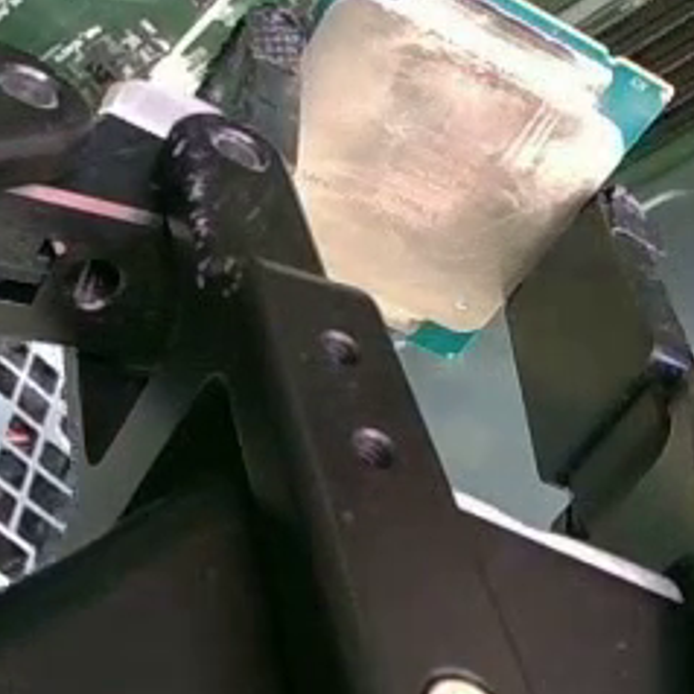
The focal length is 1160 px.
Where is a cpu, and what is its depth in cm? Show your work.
Pixel: (462, 118)
Opposite edges: (298, 71), (564, 223)
Apparent size = √((564 - 298)² + (223 - 71)²) = 306 px
Physical size ≈ 4.0 cm
Depth = focal length · physical size / apparent size = 1160 · 4.0 / 306 = 15.2 cm
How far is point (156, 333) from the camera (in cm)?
11.2
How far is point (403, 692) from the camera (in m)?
0.062
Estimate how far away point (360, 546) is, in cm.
7.0
